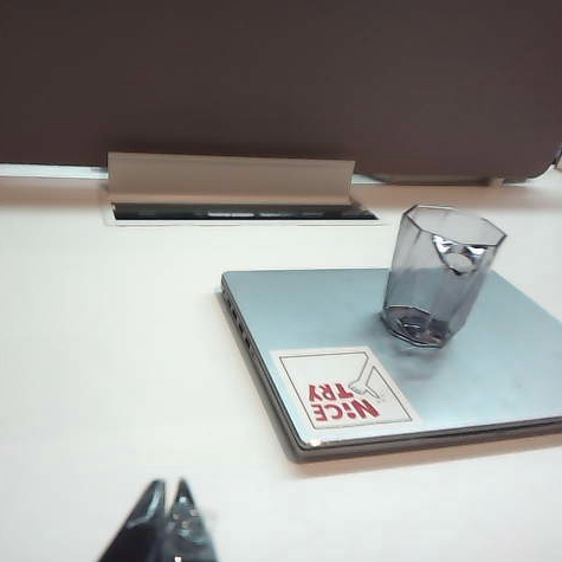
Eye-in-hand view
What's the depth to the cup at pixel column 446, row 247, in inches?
Around 16.3 in.

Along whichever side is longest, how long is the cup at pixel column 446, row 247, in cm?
Around 12.0 cm long.

